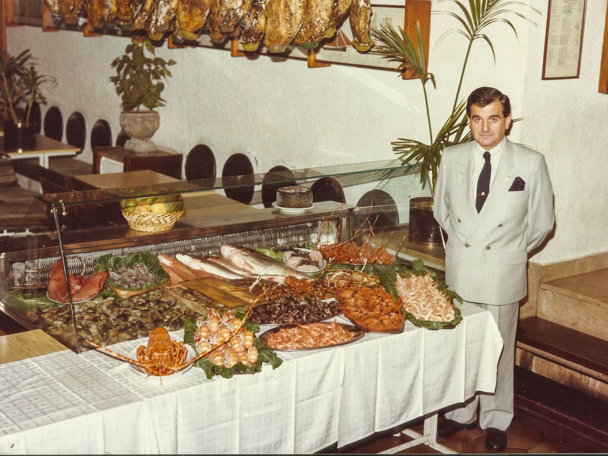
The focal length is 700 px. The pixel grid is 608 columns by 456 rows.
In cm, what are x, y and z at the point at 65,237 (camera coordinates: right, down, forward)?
(-90, 4, 263)

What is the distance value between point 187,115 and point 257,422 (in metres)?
4.49

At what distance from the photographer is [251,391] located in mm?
2315

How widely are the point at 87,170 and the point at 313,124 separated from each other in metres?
3.23

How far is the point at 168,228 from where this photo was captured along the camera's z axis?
9.17 ft

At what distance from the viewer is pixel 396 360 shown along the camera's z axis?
2.69m

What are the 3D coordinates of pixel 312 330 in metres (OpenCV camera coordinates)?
(0.03, 0.38, 2.57)

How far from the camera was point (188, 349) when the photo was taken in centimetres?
237

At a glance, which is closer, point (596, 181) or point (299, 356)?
point (299, 356)

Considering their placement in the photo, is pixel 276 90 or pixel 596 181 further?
pixel 276 90

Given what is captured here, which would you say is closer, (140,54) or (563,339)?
(563,339)

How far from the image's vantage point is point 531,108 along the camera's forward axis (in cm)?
369

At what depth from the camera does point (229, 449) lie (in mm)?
2305

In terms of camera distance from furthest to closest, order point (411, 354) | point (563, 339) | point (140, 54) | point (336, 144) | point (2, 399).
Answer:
point (140, 54) > point (336, 144) > point (563, 339) > point (411, 354) > point (2, 399)

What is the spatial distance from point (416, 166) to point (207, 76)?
10.3 feet

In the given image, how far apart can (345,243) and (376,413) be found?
2.84ft

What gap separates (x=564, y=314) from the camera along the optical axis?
388cm

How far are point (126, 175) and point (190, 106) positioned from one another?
3.89 ft

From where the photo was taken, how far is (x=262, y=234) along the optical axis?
3.07 m

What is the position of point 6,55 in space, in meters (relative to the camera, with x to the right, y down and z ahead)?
(-3.97, -2.30, 9.29)

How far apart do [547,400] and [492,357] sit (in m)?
0.75

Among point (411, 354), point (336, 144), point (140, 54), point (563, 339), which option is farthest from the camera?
point (140, 54)

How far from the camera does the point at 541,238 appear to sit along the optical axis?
10.2 ft
